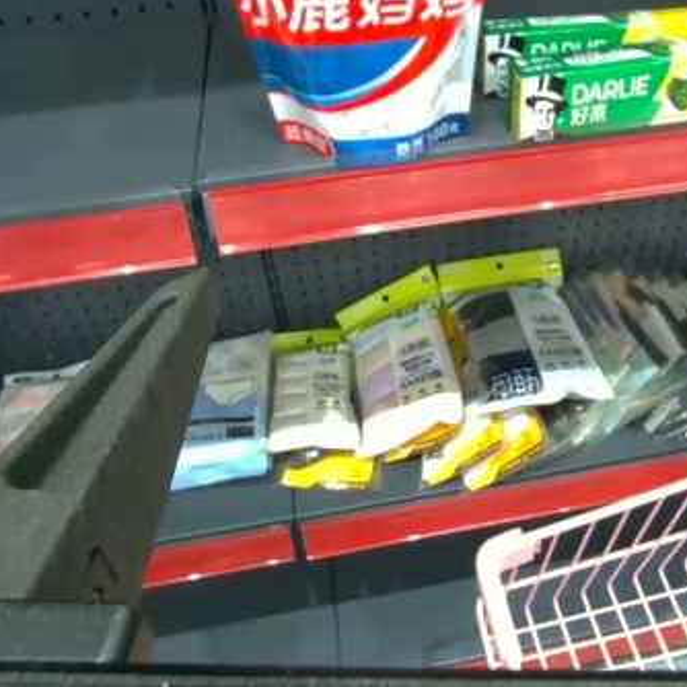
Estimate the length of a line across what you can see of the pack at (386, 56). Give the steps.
Actual span ≈ 13.1 cm
Edge pixels: (254, 56), (476, 56)
Span in the image = 476 - 254 = 222 px
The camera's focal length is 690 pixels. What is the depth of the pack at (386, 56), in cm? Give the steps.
Distance from the camera = focal length · actual span / span in the image = 690 · 13.1 / 222 = 40.7 cm
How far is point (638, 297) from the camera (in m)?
0.91
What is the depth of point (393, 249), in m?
0.87
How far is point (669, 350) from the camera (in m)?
0.84
